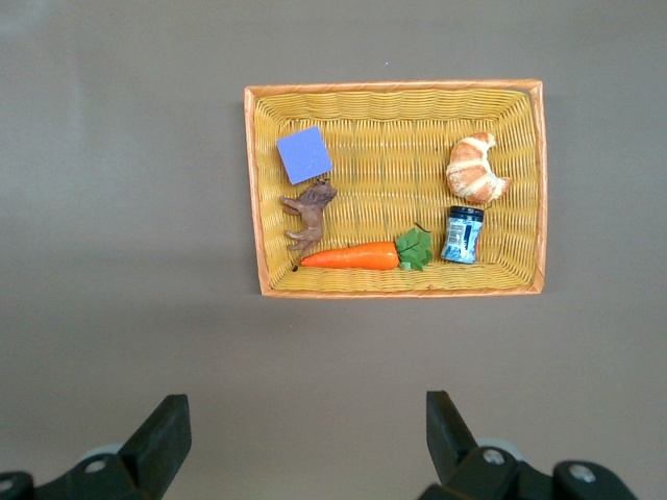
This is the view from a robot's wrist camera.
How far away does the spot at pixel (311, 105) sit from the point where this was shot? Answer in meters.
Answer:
0.552
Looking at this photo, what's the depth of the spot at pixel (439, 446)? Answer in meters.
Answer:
0.130
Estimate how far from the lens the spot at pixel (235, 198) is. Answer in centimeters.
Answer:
60.1
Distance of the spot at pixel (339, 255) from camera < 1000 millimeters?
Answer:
Yes.
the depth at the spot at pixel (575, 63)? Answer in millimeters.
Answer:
570
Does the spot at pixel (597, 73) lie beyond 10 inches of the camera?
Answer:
Yes.
